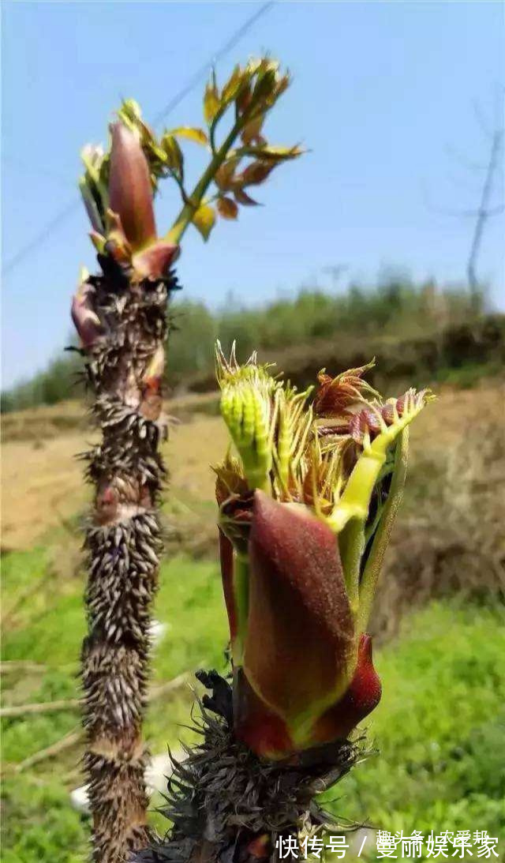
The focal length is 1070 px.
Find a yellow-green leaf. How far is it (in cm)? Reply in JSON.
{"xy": [272, 153], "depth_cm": 39.8}
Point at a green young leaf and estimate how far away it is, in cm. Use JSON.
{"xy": [383, 530], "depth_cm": 23.0}
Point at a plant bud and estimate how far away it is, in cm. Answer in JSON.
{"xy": [131, 187], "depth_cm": 36.8}
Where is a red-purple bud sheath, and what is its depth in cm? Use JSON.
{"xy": [296, 610], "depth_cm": 21.5}
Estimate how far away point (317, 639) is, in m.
0.217
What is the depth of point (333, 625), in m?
0.217
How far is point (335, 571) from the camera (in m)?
0.217
